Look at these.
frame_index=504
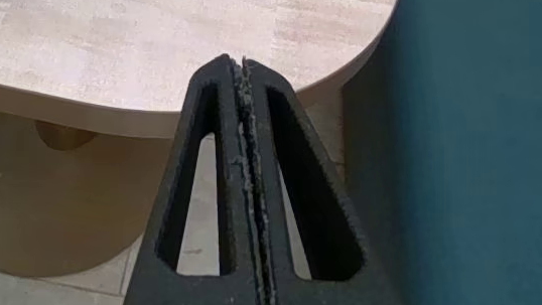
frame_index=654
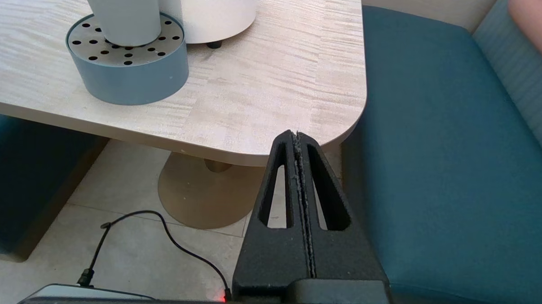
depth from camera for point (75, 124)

approx. 284 mm

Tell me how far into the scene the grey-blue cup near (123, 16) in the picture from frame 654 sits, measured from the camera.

approx. 267 mm

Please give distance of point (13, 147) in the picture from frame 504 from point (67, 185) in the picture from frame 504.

approx. 116 mm

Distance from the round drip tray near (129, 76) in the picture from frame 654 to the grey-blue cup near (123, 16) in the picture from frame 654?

approx. 56 mm

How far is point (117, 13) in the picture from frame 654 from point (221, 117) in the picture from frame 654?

approx. 136 mm

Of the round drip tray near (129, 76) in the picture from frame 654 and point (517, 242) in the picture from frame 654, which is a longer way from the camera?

point (517, 242) in the picture from frame 654

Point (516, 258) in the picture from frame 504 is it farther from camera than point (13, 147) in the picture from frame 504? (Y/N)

N

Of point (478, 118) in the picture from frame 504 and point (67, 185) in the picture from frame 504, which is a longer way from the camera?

point (67, 185) in the picture from frame 504

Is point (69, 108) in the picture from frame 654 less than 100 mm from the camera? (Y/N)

N

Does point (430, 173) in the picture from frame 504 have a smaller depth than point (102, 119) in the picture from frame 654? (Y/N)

N

